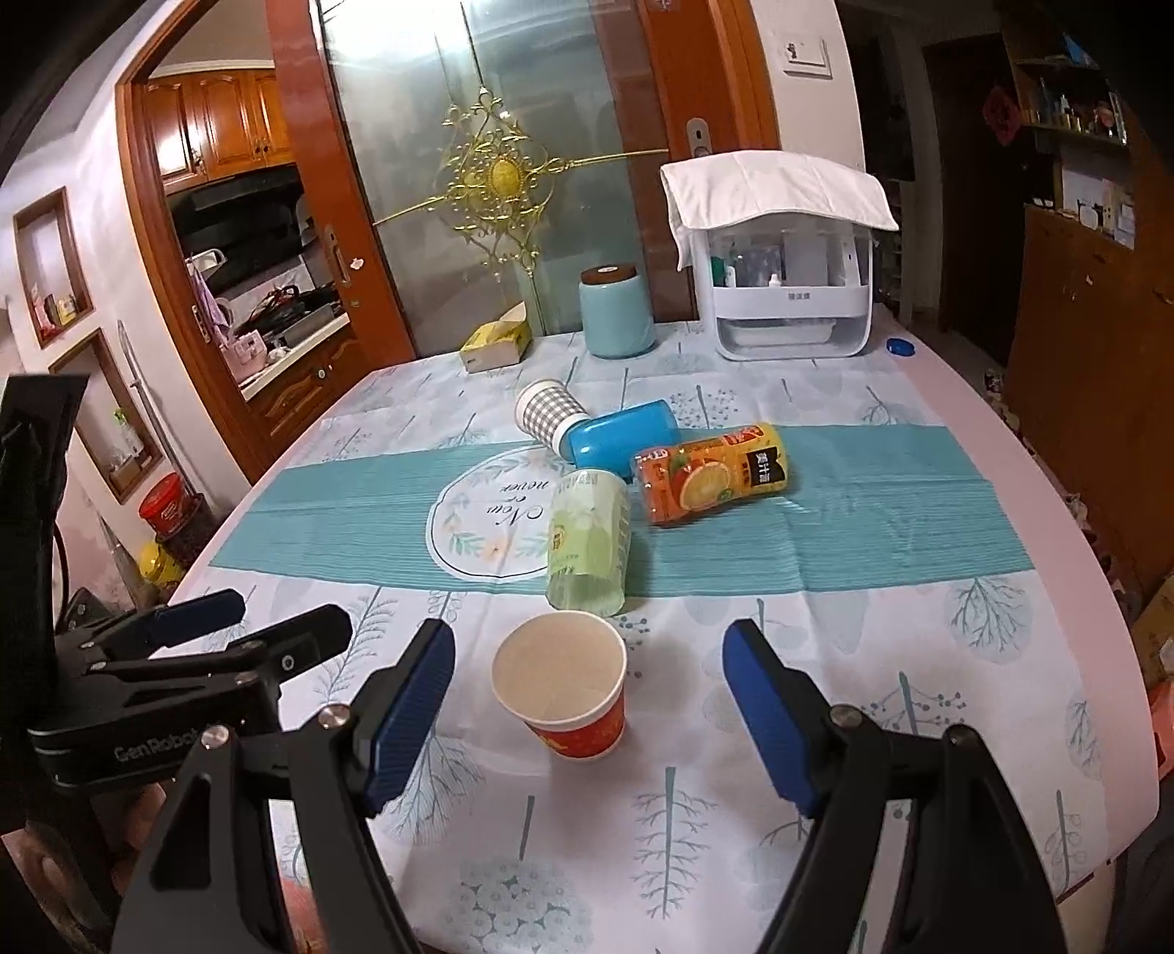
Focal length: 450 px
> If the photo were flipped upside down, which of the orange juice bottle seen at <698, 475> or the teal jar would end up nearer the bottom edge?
The teal jar
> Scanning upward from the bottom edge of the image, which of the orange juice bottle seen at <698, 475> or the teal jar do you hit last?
The teal jar
